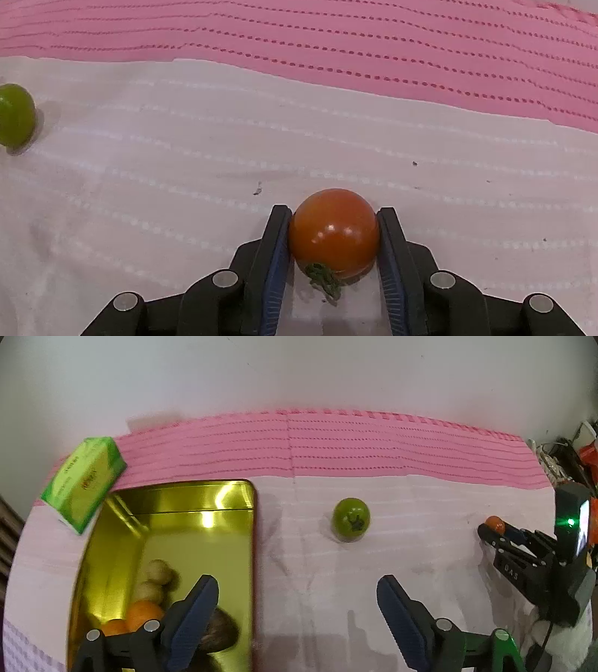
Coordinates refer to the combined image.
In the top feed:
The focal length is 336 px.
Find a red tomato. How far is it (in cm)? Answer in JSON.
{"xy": [334, 232], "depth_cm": 10.1}
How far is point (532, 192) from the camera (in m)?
0.144
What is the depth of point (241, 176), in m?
0.140
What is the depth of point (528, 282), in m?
0.114
